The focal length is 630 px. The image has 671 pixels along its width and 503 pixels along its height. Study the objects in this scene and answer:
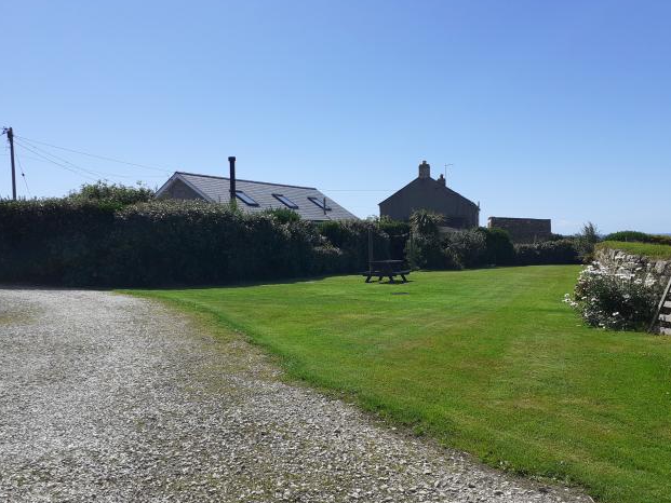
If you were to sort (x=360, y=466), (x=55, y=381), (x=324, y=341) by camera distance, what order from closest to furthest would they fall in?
1. (x=360, y=466)
2. (x=55, y=381)
3. (x=324, y=341)

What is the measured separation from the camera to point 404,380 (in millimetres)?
8824

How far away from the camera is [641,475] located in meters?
5.74

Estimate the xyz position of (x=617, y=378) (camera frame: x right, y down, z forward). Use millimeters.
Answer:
(3974, 1791, 8902)

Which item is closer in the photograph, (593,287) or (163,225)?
(593,287)

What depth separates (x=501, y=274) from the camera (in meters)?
32.8

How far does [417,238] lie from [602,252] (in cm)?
2090

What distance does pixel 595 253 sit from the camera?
62.2 feet

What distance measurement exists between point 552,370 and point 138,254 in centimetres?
1884

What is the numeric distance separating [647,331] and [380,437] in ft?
29.0

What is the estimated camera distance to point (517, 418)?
726 cm

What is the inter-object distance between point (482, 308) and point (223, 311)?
6.96m

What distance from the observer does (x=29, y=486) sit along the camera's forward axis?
5.26 m

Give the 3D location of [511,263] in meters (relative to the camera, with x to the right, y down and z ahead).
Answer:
(12.59, 0.89, 45.05)

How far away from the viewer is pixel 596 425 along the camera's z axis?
7.01 meters

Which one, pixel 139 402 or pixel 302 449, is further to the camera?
pixel 139 402

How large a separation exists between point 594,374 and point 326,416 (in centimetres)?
431

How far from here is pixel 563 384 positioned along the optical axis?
341 inches

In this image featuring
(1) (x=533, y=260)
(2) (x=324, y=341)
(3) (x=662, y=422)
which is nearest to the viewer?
(3) (x=662, y=422)

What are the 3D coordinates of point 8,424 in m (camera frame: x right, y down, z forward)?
(-3.67, 1.94, 6.91)

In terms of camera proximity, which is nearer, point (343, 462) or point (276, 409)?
point (343, 462)

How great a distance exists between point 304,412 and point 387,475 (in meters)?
1.98

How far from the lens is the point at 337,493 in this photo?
5.26 meters
